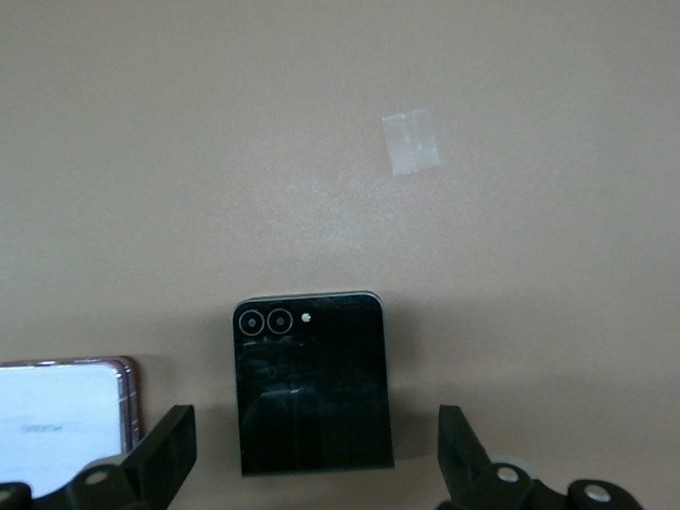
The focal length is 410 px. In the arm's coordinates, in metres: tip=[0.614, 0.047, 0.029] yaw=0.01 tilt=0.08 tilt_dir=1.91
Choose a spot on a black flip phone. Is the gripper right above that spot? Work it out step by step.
Black flip phone: at (308, 351)
Going straight down, the gripper lands at: (321, 400)
Error right in the picture: about -0.005 m
Error up in the picture: about 0.021 m
Picture right, in the arm's axes = (cos(yaw), sin(yaw)) = (cos(0.01), sin(0.01)) = (1.000, 0.010)
Picture up, in the arm's axes = (-sin(yaw), cos(yaw)) = (-0.010, 1.000)
Move = error right * picture right + error up * picture up = -0.005 * (1.000, 0.010) + 0.021 * (-0.010, 1.000) = (-0.005, 0.021) m
New position = tip + move = (0.614, 0.047) + (-0.005, 0.021) = (0.609, 0.068) m
Length of the move = sqrt((-0.005)^2 + 0.021^2) = 0.022 m
Lined up (within 0.02 m)? 0.022 >= 0.02, so no
